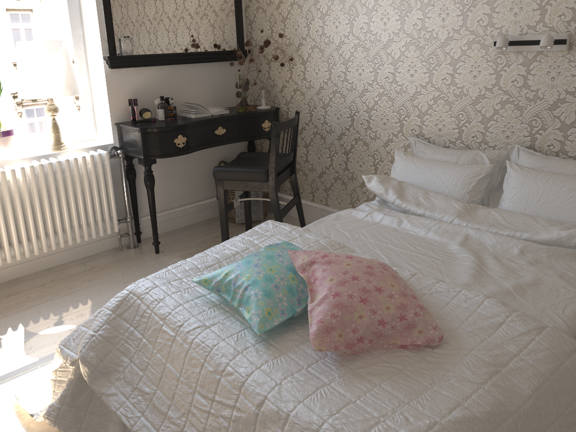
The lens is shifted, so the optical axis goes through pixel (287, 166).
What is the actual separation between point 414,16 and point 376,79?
43 cm

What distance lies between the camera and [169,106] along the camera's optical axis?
326cm

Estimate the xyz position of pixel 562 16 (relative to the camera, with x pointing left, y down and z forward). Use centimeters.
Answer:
(-119, -65, 215)

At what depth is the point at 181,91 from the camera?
3477mm

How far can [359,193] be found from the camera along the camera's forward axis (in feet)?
10.6

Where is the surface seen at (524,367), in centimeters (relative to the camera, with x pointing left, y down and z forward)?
(-56, 48, 117)

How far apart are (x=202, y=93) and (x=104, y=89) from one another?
27.7 inches

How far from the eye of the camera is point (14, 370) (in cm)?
207

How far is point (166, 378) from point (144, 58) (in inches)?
89.9

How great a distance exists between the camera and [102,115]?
325cm

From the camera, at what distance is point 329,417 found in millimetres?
1048

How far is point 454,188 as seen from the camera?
7.58 ft

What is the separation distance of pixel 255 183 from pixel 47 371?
53.9 inches

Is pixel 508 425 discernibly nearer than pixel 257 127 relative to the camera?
Yes

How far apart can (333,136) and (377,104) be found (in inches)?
17.1

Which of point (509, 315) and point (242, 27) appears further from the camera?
point (242, 27)

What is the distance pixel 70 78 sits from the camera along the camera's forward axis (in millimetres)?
2919

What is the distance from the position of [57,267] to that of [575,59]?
300 cm

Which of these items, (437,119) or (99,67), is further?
(99,67)

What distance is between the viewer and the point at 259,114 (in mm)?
3431

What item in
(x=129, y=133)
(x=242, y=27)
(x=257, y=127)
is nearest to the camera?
(x=129, y=133)

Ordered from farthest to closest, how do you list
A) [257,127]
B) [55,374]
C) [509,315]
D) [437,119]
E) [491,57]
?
[257,127], [437,119], [491,57], [55,374], [509,315]

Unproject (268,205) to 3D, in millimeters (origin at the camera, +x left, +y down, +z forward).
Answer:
(154, 315, 3947)
